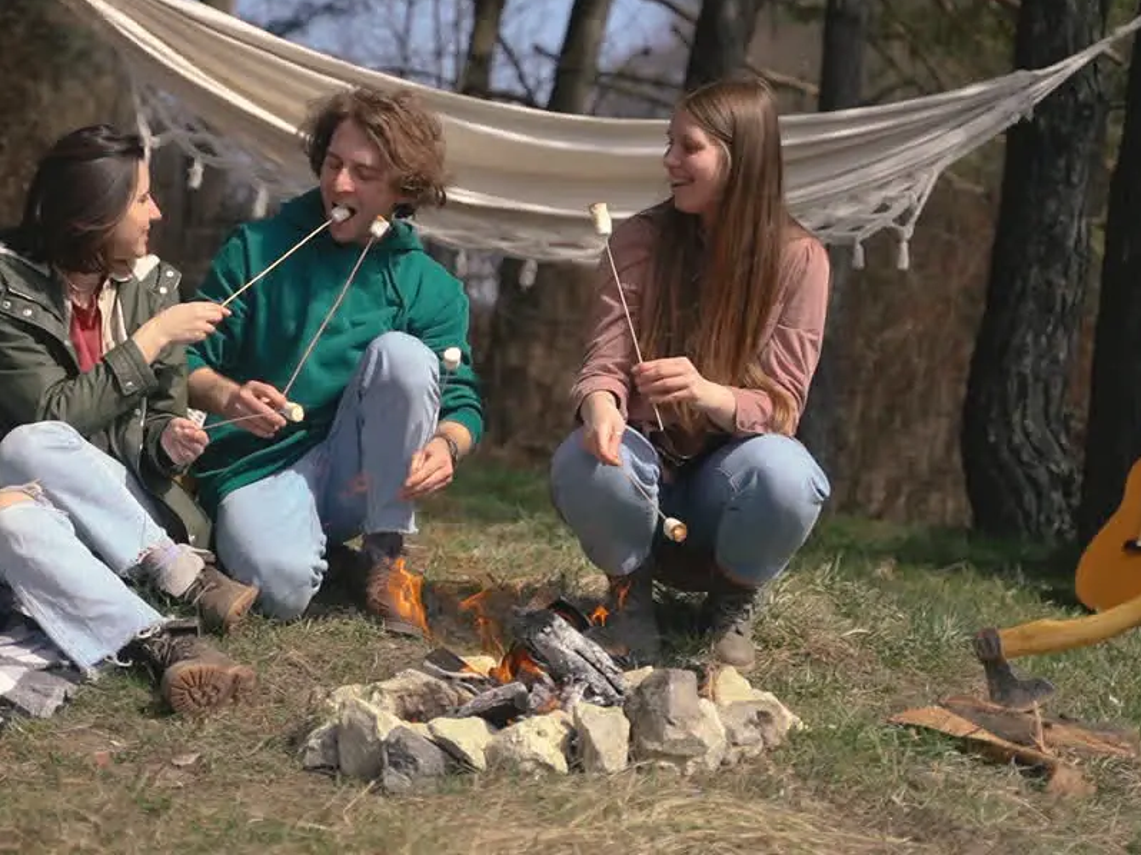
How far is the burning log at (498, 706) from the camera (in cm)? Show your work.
Edge pixels: (459, 716), (528, 687)
Real size: about 10.7 cm
Apparent size = sqrt((528 - 459)^2 + (716 - 687)^2) = 75 px
Focal length: about 1820 px
Distance = focal length * real size / apparent size = 1820 * 10.7 / 75 = 259.7 cm
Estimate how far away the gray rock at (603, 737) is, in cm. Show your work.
Edge pixels: (599, 705), (599, 774)
Real size: about 9.5 cm
Apparent size = 774 - 705 = 69 px
Distance = focal length * real size / apparent size = 1820 * 9.5 / 69 = 250.6 cm
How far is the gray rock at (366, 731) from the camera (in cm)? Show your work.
Edge pixels: (359, 692), (360, 780)
Real size: about 12.1 cm
Apparent size = sqrt((360 - 359)^2 + (780 - 692)^2) = 88 px
Distance = focal length * real size / apparent size = 1820 * 12.1 / 88 = 250.2 cm
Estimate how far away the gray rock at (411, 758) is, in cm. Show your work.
Edge pixels: (382, 760), (450, 760)
Real size: about 9.1 cm
Apparent size = 450 - 382 = 68 px
Distance = focal length * real size / apparent size = 1820 * 9.1 / 68 = 243.6 cm
